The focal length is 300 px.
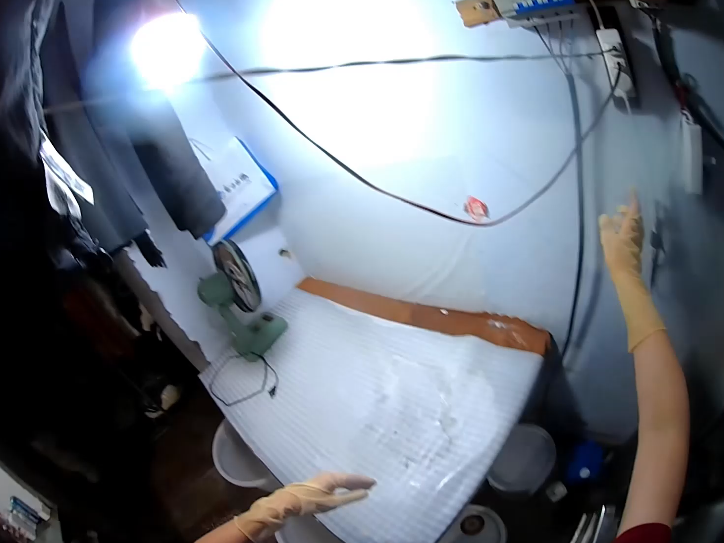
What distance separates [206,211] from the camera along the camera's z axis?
66.5cm

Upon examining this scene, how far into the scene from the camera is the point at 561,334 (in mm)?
732

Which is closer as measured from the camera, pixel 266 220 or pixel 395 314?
pixel 395 314

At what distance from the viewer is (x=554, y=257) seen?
60.4 centimetres

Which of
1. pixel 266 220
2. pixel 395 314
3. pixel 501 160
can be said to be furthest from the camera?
pixel 266 220

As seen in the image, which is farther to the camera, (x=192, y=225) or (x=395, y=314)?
(x=395, y=314)

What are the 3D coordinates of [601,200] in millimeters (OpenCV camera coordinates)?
(505, -140, 473)

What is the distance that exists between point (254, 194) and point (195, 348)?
78.1 cm

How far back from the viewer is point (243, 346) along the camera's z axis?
1.253 metres

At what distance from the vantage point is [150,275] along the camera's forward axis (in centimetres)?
107.0

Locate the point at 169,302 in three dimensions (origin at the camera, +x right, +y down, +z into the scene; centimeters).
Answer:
(-85.0, 14.8, 114.1)

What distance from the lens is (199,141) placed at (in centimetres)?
109.8

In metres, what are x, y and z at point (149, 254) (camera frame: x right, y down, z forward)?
(-0.648, -0.043, 0.760)

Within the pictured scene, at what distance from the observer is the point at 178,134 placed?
0.588 meters

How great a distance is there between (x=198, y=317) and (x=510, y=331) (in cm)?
123.8

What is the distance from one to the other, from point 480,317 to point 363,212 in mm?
545

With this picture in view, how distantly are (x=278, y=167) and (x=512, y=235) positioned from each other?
3.152ft

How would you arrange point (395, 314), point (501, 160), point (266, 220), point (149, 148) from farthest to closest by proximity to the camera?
1. point (266, 220)
2. point (395, 314)
3. point (149, 148)
4. point (501, 160)

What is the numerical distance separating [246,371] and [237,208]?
702mm

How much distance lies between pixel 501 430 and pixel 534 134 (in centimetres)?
67.0

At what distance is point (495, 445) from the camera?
1.970 feet

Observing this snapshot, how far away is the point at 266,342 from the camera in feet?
4.100

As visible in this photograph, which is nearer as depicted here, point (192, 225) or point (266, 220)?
point (192, 225)
